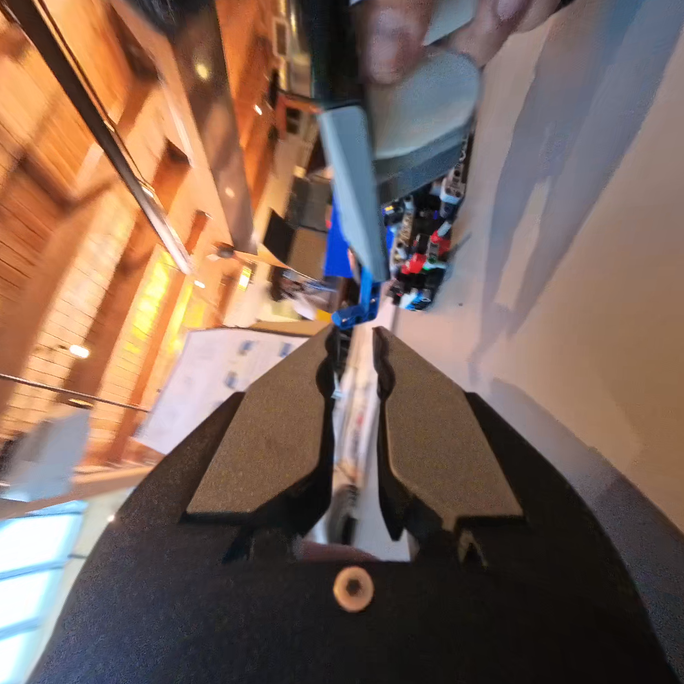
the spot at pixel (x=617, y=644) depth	43 millimetres
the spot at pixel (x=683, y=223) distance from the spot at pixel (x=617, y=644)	97 millimetres
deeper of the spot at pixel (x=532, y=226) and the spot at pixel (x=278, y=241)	the spot at pixel (x=278, y=241)
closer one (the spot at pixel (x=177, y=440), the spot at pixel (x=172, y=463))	the spot at pixel (x=172, y=463)
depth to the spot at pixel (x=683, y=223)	82 millimetres
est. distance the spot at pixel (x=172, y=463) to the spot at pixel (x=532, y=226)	168 millimetres
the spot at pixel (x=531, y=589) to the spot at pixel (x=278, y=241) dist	2168 millimetres
